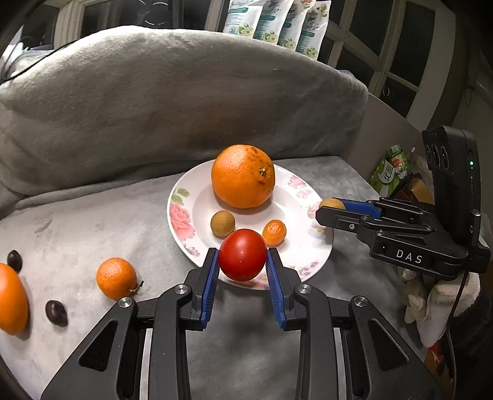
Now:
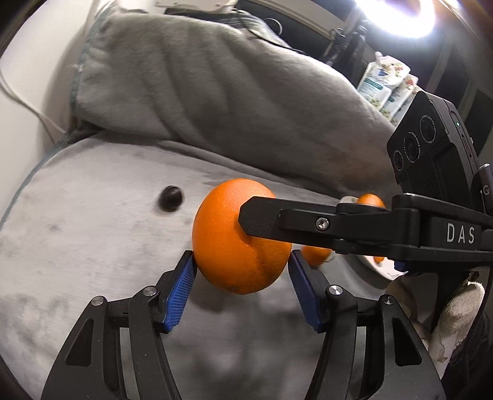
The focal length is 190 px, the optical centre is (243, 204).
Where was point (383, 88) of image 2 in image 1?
[248, 8]
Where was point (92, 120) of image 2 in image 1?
out of view
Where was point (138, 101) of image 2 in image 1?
out of view
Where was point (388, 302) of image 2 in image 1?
on the gripper
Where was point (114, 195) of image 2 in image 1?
out of view
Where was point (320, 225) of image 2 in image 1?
moved
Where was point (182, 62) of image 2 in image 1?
out of view
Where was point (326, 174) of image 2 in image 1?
[157, 150]
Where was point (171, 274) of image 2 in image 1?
on the gripper
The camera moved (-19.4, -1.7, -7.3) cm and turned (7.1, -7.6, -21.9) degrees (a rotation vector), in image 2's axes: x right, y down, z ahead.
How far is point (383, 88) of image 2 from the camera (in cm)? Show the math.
Same point in image 1: (248, 8)
Lens distortion: too large to triangulate
Estimated depth ≈ 33.6 cm
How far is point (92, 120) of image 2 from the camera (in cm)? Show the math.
Same point in image 1: out of view, so can't triangulate
Estimated depth ≈ 17.3 cm
